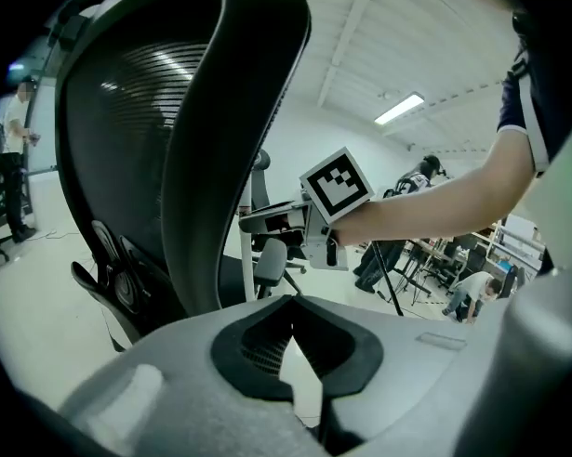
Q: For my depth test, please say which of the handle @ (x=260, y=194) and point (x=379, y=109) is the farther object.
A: point (x=379, y=109)
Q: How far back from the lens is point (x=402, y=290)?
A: ~1.6 m
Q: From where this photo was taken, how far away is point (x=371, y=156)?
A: ~2.8 m
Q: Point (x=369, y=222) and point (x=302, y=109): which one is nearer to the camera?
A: point (x=369, y=222)
